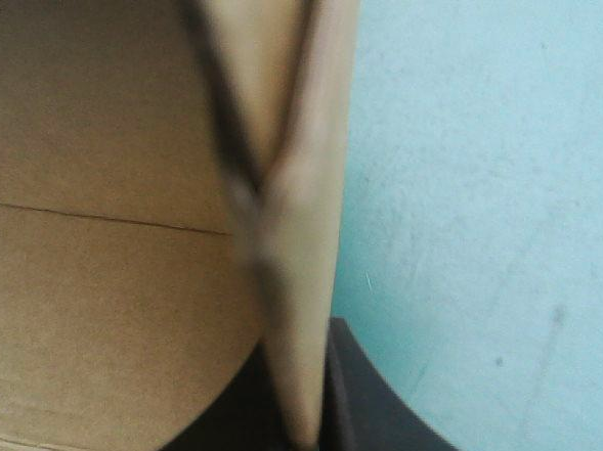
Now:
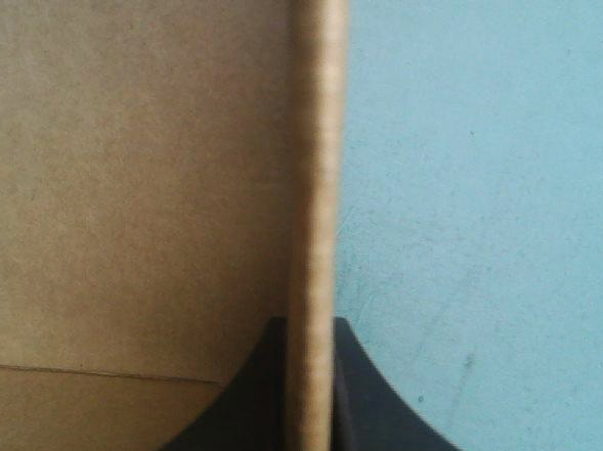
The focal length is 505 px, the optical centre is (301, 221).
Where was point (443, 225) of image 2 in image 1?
[514, 156]
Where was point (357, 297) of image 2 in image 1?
[414, 247]
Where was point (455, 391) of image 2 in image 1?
[542, 351]
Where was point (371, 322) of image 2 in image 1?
[432, 275]
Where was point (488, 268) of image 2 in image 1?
[576, 202]
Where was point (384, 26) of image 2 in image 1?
out of view
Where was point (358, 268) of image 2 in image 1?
[413, 215]
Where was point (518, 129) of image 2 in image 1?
[601, 32]
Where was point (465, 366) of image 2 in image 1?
[553, 321]
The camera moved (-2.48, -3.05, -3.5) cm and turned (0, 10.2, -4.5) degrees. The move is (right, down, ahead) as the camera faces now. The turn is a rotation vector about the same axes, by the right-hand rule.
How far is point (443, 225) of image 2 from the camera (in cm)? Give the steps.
Match in image 1: (514, 156)
Lens distortion: small
Corrected for the turn = (514, 156) rotated by (0, -10.2, 4.5) degrees = (419, 172)
Parallax in y = 172 - 225 = -53 px
Pixels from centre = 172 - 221 = -49 px
Depth = (focal length * move down - pixels from centre * move ahead) / parallax = (505 * (-3.05) - (-49) * (-3.5)) / (-53) = (-1540.25 - 171.5) / (-53) = -1711.75 / (-53) = 32.3 cm
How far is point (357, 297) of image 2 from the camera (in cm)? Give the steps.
Match in image 1: (414, 247)
Lens distortion: small
Corrected for the turn = (414, 247) rotated by (0, -10.2, 4.5) degrees = (320, 252)
Parallax in y = 252 - 297 = -45 px
Pixels from centre = 252 - 221 = 31 px
Depth = (focal length * move down - pixels from centre * move ahead) / parallax = (505 * (-3.05) - 31 * (-3.5)) / (-45) = (-1540.25 - (-108.5)) / (-45) = -1431.75 / (-45) = 31.8 cm
